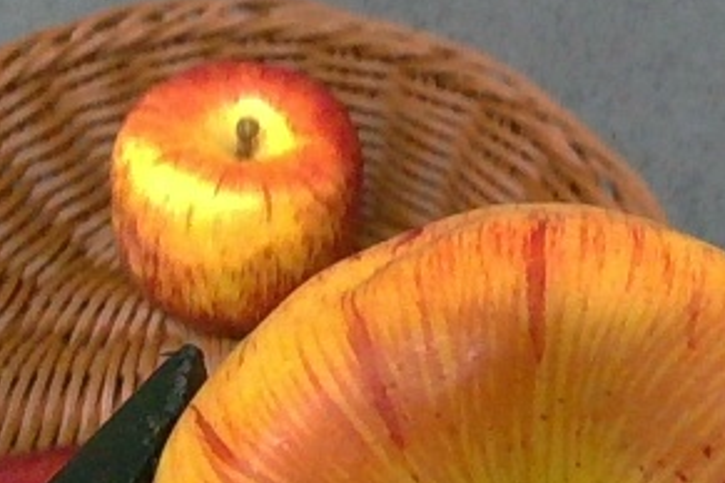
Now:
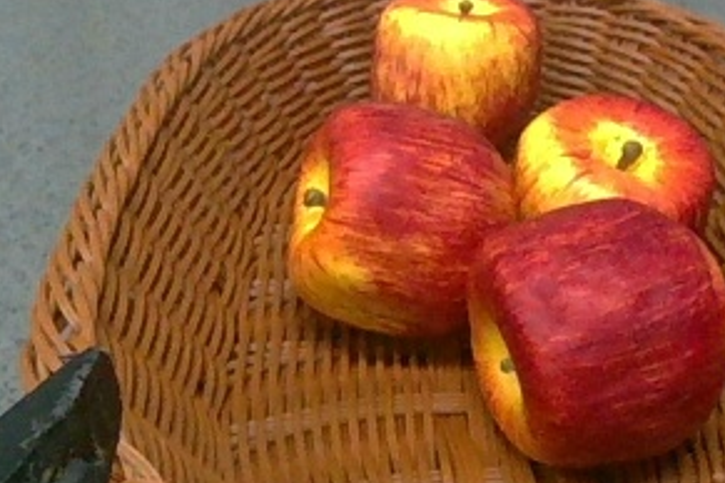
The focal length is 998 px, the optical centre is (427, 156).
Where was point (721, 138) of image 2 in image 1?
hidden
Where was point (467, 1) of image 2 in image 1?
[251, 116]
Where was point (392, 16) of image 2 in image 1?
[126, 150]
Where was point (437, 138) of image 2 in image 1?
out of view
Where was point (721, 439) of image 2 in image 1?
out of view
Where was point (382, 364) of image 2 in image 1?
out of view
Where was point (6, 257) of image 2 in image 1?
out of view
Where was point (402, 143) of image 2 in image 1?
out of view
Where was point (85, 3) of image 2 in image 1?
out of view
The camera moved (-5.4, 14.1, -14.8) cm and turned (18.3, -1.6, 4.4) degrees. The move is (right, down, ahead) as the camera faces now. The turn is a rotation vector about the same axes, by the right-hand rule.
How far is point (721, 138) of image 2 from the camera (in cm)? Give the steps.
Same point in image 1: hidden, so can't triangulate
Estimated depth: about 37.7 cm
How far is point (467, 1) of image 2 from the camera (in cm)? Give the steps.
Same point in image 1: (251, 116)
Lens distortion: small
Corrected for the turn = (251, 116) rotated by (-18.3, 1.6, -4.4) degrees = (283, 455)
Disparity in y = 455 - 1 = 454 px
Pixels from centre = 455 - 156 = 299 px
Depth = (focal length * move down - pixels from centre * move ahead) / disparity = (998 * 14.1 - 299 * (-14.8)) / 454 = (14071.8 - (-4425.2)) / 454 = 18497 / 454 = 40.7 cm
